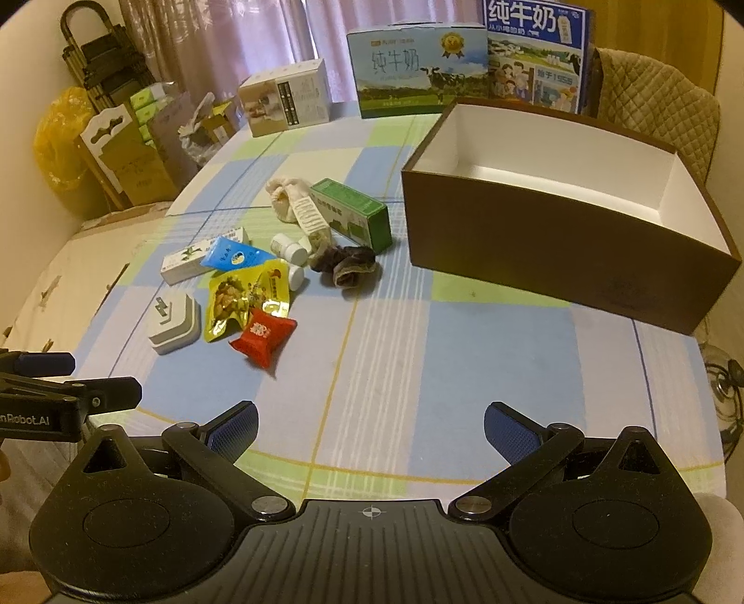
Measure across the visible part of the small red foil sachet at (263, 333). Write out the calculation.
Real span ≈ 3.6 cm
Endpoints: (248, 323), (279, 344)
Apparent span = sqrt((279 - 248)^2 + (344 - 323)^2) = 37 px
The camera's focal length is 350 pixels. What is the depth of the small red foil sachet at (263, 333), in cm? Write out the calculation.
Depth = focal length * real span / apparent span = 350 * 3.6 / 37 = 34.1 cm
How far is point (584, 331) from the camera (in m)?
0.29
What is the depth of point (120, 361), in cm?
35.2
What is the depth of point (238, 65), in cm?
130.5
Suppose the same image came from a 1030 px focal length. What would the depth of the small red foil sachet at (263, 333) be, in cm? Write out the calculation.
Depth = focal length * real span / apparent span = 1030 * 3.6 / 37 = 100.2 cm
